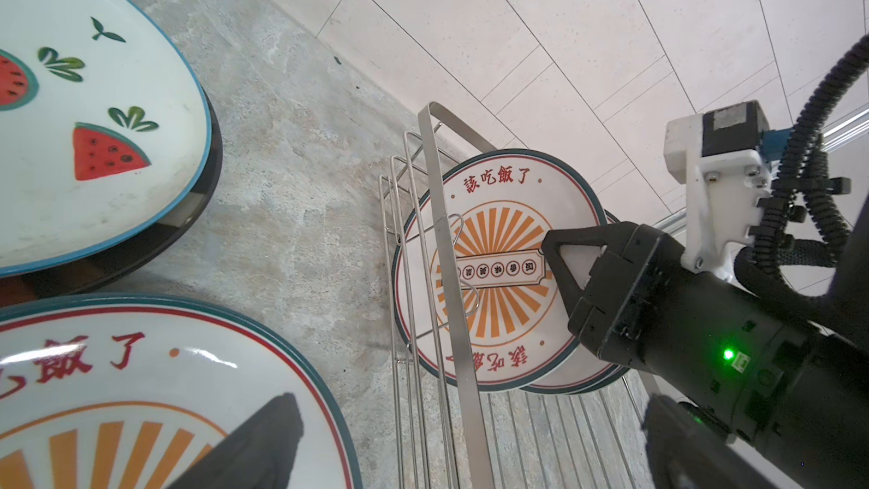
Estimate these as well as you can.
* **hand move to the plate at (85,109):** left: 211 mm, up: 42 mm, forward: 145 mm
* **left or right from the jaws to the rack at (507,451):** right
* **the rack at (507,451) along-axis offset from the fingertips:** 146 mm
